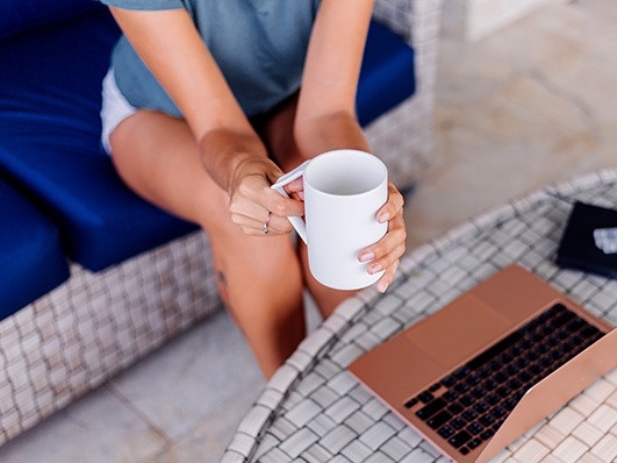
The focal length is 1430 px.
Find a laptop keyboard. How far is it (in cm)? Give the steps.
Location: (500, 378)
Edges: (432, 427), (581, 318)
Apparent span = sqrt((581 - 432)^2 + (427 - 318)^2) = 185 px
Real span ≈ 17.1 cm
Distance = focal length * real span / apparent span = 1430 * 17.1 / 185 = 132.2 cm
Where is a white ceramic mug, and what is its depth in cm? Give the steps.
Location: (341, 214)
Edges: (341, 150), (341, 289)
Apparent span = 289 - 150 = 139 px
Real span ≈ 11.6 cm
Distance = focal length * real span / apparent span = 1430 * 11.6 / 139 = 119.3 cm
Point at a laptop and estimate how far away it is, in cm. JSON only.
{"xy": [502, 360], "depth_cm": 134.3}
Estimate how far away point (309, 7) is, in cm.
155.2
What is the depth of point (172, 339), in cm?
183.1
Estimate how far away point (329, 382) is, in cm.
132.9
